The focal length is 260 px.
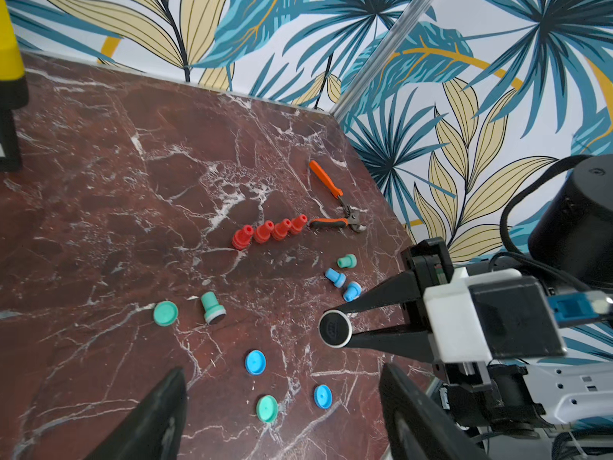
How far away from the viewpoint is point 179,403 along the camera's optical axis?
85mm

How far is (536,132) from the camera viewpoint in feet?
2.04

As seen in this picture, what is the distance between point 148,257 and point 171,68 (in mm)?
409

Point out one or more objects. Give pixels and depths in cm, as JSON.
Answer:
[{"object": "blue cap", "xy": [256, 362], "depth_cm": 33.6}]

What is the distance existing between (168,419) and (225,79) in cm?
67.5

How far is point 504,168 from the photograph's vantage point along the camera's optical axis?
669 millimetres

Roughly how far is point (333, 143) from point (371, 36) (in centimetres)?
29.3

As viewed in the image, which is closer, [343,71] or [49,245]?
[49,245]

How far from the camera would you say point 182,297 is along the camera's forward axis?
319 mm

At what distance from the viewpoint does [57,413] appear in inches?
8.24

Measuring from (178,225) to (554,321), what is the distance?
1.252 ft

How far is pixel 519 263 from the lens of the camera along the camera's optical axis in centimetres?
21.1

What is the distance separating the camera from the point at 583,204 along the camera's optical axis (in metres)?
0.16

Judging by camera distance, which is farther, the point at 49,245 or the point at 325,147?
the point at 325,147

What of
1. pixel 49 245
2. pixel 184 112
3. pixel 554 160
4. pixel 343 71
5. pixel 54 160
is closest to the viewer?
pixel 49 245

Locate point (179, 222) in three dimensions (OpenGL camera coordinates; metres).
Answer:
(-0.188, 0.010, -0.365)

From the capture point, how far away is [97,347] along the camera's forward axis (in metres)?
0.25

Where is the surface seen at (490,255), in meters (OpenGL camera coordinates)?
(0.474, -0.062, -0.717)
